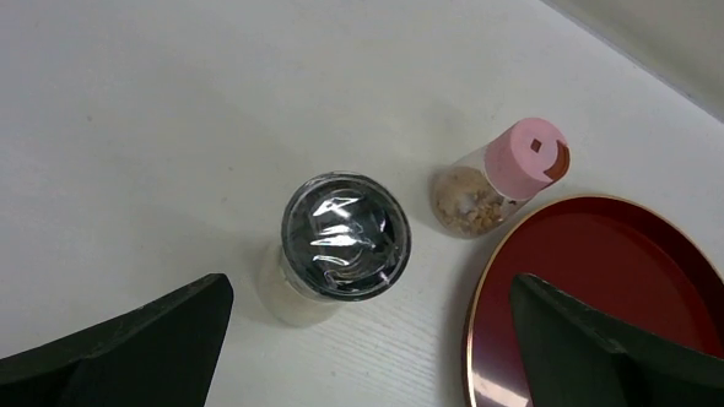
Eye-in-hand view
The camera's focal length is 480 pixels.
How far apart are the jaw tips and the round red plate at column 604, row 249 in centimetres? Just the number.

35.8

how far is the pink-capped jar off the gripper centerline, left or right in centimetres? Just the number. Use signs: + is right.

+7.3

What's the approach-axis offset to the pink-capped jar from the fingertips in centimetres? Just the number.

15.8

